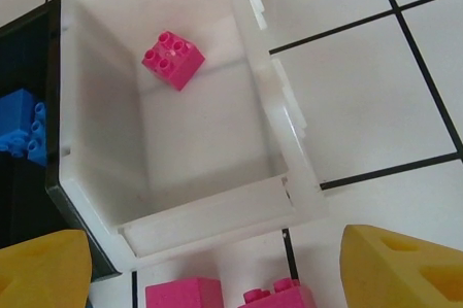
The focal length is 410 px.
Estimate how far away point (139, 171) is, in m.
0.272
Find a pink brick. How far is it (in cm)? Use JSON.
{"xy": [182, 306], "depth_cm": 20.3}
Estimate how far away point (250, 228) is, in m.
0.206
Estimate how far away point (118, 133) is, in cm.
26.3
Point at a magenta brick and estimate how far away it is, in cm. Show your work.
Location: (175, 59)
Opposite edges: (155, 44), (193, 74)
Span in pixels = √((193 − 155)² + (74 − 44)²) = 48 px
True span ≈ 3.6 cm
Distance = focal length × true span ÷ span in pixels = 410 × 3.6 ÷ 48 = 30.8 cm
